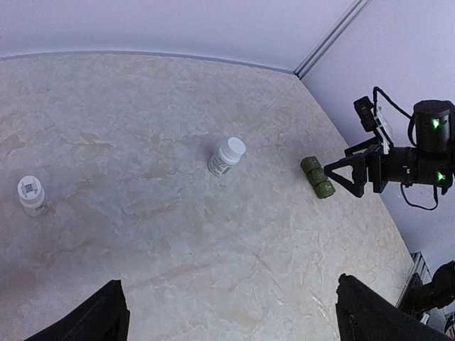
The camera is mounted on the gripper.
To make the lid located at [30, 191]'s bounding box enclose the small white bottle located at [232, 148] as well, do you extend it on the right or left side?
right
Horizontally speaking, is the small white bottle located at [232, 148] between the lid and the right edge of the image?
yes
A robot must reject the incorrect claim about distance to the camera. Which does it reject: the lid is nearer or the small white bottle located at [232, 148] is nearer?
the small white bottle is nearer
